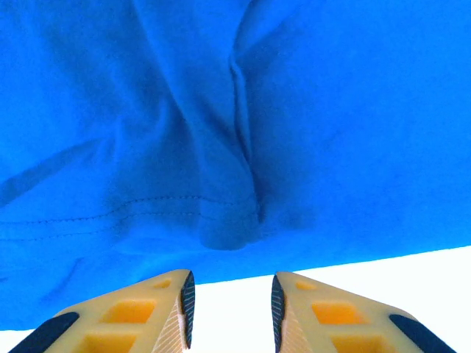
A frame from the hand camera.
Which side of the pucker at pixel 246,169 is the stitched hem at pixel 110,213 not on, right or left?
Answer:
right
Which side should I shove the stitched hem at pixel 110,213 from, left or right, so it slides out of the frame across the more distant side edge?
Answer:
left
